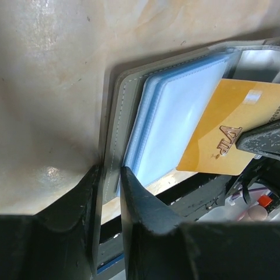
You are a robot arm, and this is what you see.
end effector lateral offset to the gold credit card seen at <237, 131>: Right: 9 cm.
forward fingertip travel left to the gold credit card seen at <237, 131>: 3 cm.
